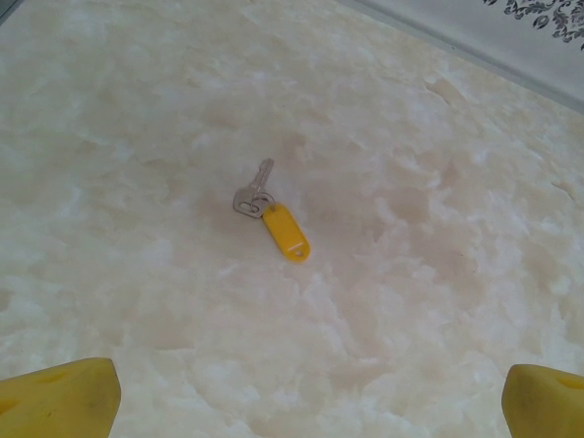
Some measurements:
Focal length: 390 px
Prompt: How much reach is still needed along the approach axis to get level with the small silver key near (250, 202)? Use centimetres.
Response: 20.7 cm.

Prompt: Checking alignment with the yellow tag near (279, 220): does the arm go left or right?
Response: Left.

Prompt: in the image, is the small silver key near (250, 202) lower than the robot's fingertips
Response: No.

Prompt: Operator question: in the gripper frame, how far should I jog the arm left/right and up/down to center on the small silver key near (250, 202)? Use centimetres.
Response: 4.6 cm to the left / 3.2 cm down.

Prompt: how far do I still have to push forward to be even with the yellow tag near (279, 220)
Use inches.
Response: 7.7 in.

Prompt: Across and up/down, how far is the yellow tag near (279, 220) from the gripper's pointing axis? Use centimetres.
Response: 2.4 cm to the left / 4.2 cm down.

